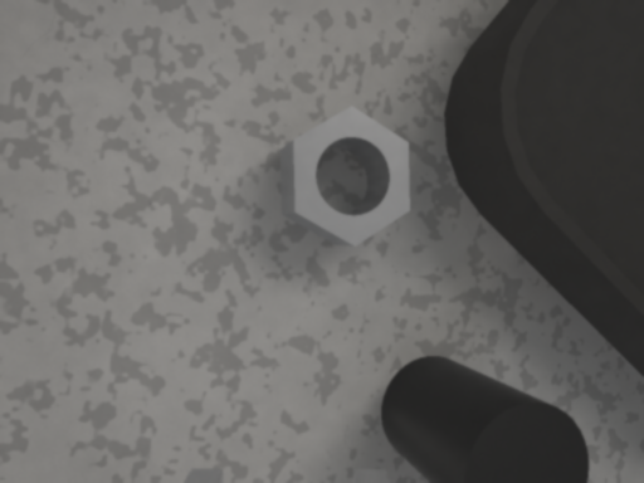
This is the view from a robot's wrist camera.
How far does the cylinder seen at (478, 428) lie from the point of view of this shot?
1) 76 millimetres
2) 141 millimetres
2
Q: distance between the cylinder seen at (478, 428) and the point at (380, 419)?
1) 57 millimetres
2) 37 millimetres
1
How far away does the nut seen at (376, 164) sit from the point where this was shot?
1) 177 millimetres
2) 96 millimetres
1
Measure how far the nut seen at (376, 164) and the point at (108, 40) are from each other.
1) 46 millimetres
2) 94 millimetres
2
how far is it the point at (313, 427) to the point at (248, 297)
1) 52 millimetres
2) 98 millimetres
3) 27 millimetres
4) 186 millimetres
1
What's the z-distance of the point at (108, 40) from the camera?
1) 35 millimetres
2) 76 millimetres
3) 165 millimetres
3
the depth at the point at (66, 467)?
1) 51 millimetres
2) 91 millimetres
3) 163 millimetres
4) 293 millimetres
3
